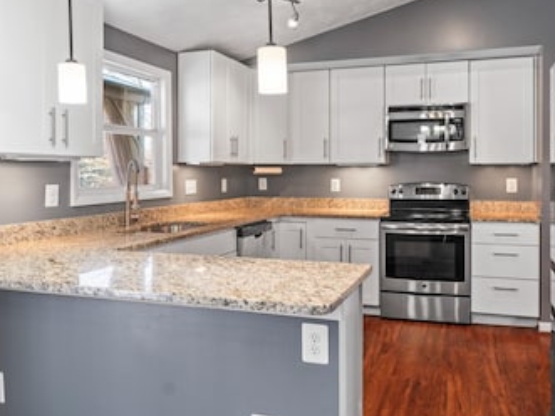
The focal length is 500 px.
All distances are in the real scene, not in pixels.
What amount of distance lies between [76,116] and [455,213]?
3173mm

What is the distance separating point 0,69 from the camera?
7.56 feet

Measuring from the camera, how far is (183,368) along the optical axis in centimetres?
190

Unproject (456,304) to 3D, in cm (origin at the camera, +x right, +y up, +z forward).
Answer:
(151, -80, 410)

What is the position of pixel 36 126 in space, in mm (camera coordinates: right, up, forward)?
(-1147, 398, 2486)

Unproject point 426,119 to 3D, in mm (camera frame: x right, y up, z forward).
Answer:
(1340, 788, 4302)

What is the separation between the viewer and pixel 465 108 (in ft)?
13.8

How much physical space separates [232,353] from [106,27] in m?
2.56

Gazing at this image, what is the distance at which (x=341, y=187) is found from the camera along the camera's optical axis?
5.03 m

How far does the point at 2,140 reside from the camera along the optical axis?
233cm

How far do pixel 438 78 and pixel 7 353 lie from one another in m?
3.72

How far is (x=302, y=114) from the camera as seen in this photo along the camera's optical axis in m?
4.84

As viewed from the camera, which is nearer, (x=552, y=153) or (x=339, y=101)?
(x=552, y=153)

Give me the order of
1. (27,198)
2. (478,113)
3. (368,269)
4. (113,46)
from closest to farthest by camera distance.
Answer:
(368,269) < (27,198) < (113,46) < (478,113)

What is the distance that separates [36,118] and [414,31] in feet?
10.3

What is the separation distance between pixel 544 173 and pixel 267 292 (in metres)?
3.26

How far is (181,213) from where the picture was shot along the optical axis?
167 inches

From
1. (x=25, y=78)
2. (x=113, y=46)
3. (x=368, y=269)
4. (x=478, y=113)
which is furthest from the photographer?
(x=478, y=113)

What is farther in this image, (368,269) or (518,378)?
(518,378)

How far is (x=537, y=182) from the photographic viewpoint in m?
4.14

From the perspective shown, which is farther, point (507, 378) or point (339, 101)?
point (339, 101)

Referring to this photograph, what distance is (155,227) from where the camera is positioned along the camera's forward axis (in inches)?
142

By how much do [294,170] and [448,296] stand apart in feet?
6.62
